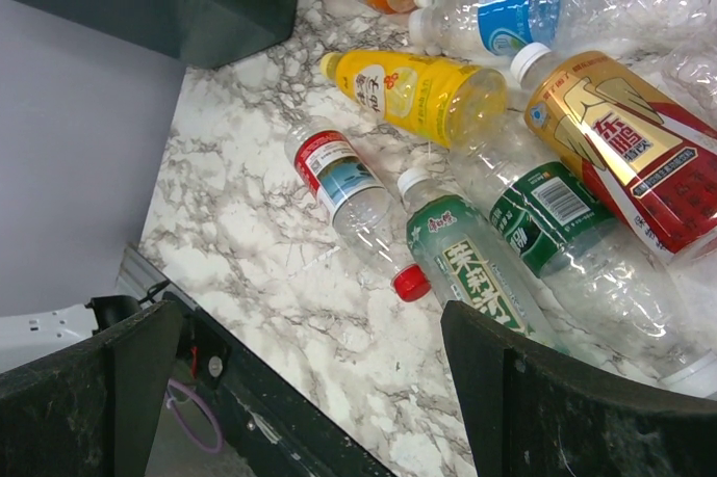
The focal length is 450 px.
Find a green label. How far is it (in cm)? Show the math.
Pixel: (547, 210)
Edge pixels: (510, 243), (581, 184)
Size in pixels = √((581 - 510)² + (243 - 184)²) = 92 px
Real size ≈ 5.9 cm
Distance = focal length × real size / size in pixels = 450 × 5.9 / 92 = 28.9 cm
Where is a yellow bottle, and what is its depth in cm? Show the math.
Pixel: (437, 96)
Edge pixels: (402, 127), (420, 56)
Size in pixels = √((420 - 402)² + (127 - 56)²) = 73 px
Real size ≈ 6.0 cm
Distance = focal length × real size / size in pixels = 450 × 6.0 / 73 = 37.0 cm
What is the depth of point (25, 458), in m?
0.07
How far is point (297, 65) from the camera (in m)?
0.58
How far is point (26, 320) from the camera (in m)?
0.51
